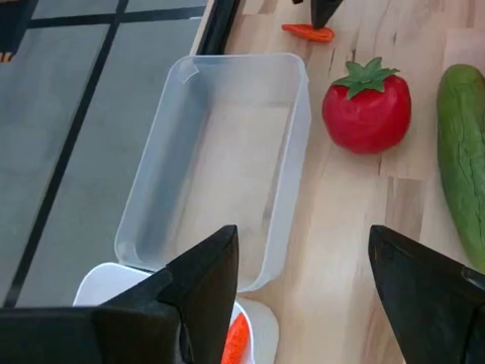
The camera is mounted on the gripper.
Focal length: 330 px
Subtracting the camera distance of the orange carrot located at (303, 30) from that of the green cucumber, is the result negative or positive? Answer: negative
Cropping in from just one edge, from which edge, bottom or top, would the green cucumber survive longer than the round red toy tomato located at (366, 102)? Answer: top
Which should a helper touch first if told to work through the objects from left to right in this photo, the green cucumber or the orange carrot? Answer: the orange carrot
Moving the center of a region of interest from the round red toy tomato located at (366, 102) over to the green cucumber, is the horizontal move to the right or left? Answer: right
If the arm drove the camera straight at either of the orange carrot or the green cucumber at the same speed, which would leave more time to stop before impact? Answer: the orange carrot
